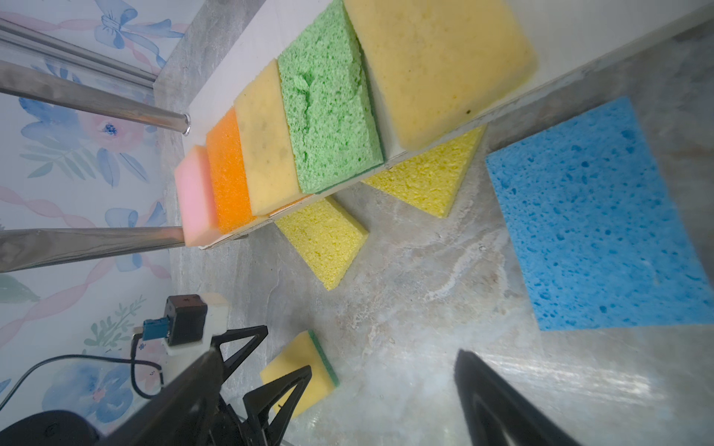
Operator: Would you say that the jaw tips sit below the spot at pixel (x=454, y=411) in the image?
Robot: no
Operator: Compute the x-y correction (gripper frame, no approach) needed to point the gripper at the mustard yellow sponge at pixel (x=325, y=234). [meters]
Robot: 0.020 meters left / 0.049 meters down
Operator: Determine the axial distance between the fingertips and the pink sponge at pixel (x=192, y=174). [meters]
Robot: approx. 0.233 meters
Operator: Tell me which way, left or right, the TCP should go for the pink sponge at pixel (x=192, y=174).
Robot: left
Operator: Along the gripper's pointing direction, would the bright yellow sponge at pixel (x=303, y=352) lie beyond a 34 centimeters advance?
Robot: no
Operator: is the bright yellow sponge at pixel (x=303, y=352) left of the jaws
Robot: yes
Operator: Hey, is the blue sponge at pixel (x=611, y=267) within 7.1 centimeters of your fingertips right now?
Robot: no
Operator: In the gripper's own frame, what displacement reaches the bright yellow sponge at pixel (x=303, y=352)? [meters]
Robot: 0.048 meters left / 0.177 meters down / 0.142 meters forward
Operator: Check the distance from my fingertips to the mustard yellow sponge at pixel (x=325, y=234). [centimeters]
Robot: approx. 19.1 centimeters
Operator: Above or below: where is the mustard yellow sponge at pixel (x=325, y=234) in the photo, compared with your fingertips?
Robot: above
